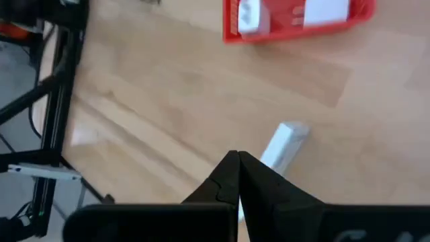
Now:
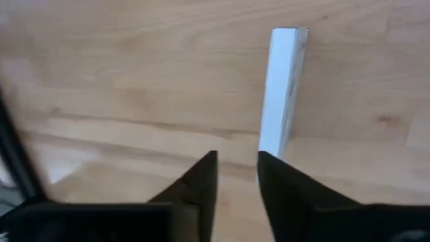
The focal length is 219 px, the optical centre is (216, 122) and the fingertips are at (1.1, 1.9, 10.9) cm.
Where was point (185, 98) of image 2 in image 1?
[209, 132]
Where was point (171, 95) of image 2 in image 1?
[201, 125]
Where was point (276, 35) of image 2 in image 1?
[280, 127]
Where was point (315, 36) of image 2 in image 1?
[314, 134]
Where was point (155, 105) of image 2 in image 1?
[186, 127]
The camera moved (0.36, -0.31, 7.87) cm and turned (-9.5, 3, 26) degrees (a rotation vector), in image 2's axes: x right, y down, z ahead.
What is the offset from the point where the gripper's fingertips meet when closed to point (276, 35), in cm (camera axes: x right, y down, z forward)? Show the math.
Match in image 1: (280, 127)
Lens distortion: small
Corrected for the turn = (280, 127) rotated by (9.5, -3, -26) degrees = (257, 65)
Shift in y = 65 - 35 = 30 px
Pixels from centre = 65 - 122 = -57 px
Depth = (focal length · move down - pixels from centre · move ahead) / shift = (219 · (-0.31) - (-57) · 7.87) / 30 = (-67.89 - (-448.59)) / 30 = 380.7 / 30 = 12.7 cm
Right of the camera = (x - centre x) · depth / focal length = (276 - 216) · 12.7 / 219 = 3.5 cm
Down from the camera = (y - centre y) · depth / focal length = (35 - 122) · 12.7 / 219 = -5.0 cm
From the fingertips = (right, down, depth) - fingertips = (3.5, -5.0, 12.7) - (1.1, 1.9, 10.9) = (2.4, -6.9, 1.8) cm
Is that point where the fingertips would close? no
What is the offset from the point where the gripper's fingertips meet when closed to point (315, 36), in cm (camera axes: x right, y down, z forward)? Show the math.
Match in image 1: (314, 134)
Lens distortion: small
Corrected for the turn = (314, 134) rotated by (9.5, -3, -26) degrees = (290, 57)
Shift in x = 290 - 315 = -25 px
Pixels from centre = 290 - 216 = 74 px
Depth = (focal length · move right - pixels from centre · move ahead) / shift = (219 · 0.36 - 74 · 7.87) / (-25) = (78.84 - 582.38) / (-25) = -503.54 / (-25) = 20.1 cm
Right of the camera ≈ 9.2 cm
Down from the camera ≈ -8.0 cm
From the fingertips = (right, down, depth) - fingertips = (9.2, -8.0, 20.1) - (1.1, 1.9, 10.9) = (8.1, -9.9, 9.2) cm
Is that point where the fingertips would close? no
